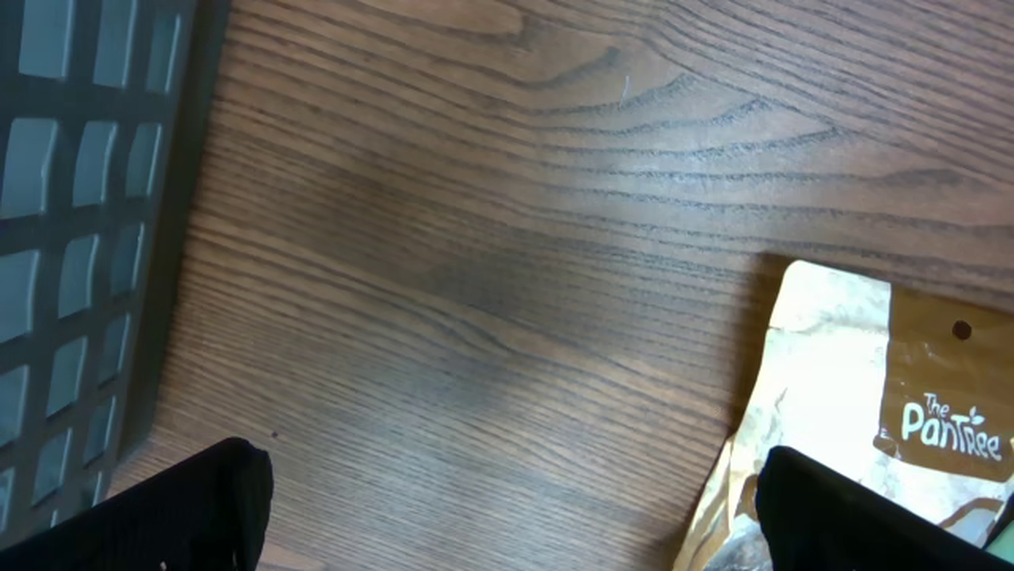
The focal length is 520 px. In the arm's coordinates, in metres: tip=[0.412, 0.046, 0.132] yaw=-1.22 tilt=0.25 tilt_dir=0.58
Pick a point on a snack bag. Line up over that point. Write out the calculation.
Snack bag: at (881, 395)
Going straight down, the gripper lands at: (525, 295)
Error right in the image ≈ 0.152 m
Error up in the image ≈ -0.036 m
Image right, in the arm's axes = (cos(yaw), sin(yaw)) = (cos(-1.22), sin(-1.22)) = (0.344, -0.939)
Image up, in the arm's axes = (-sin(yaw), cos(yaw)) = (0.939, 0.344)
Move = error right · image right + error up · image up = 0.152 · (0.344, -0.939) + (-0.036) · (0.939, 0.344) = (0.018, -0.155) m
Goal = tip + move = (0.412, 0.046) + (0.018, -0.155) = (0.430, -0.109) m
Length of the move = √(0.018² + (-0.155)²) = 0.156 m
Lined up before the move (within 0.02 m)? 0.156 ≥ 0.02, so no
